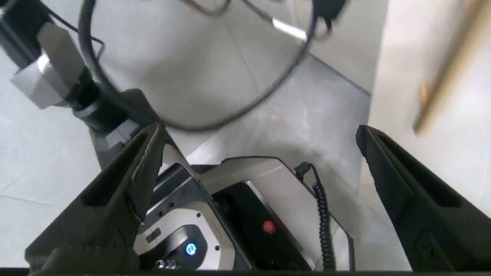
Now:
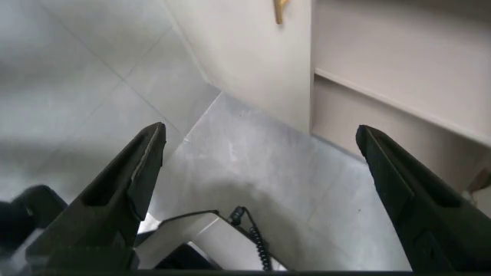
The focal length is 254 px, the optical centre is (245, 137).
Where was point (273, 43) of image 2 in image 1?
out of view
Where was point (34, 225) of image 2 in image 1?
[128, 117]
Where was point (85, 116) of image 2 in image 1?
[184, 43]
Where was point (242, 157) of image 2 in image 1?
[315, 125]
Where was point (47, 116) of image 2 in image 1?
[155, 33]
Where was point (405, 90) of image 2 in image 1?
out of view
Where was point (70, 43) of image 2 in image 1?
out of view
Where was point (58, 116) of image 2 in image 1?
[163, 36]
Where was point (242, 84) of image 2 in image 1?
[339, 40]
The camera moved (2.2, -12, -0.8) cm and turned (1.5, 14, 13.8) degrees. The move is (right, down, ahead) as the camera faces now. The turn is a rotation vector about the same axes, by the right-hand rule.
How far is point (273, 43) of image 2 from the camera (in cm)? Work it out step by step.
Match in image 1: out of view, so can't triangulate
Depth by eye: about 45.3 cm
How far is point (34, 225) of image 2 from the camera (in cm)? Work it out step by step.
Match in image 1: (128, 117)
Lens distortion: small
With the camera's turn undone = (128, 117) rotated by (-1.5, -14, -13.8) degrees = (41, 162)
Shift in y = 162 - 225 = -63 px
Pixels from centre = 162 - 137 = 25 px
Depth = (focal length * move down - pixels from centre * move ahead) / shift = (254 * (-12) - 25 * (-0.8)) / (-63) = (-3048 - (-20)) / (-63) = -3028 / (-63) = 48.1 cm
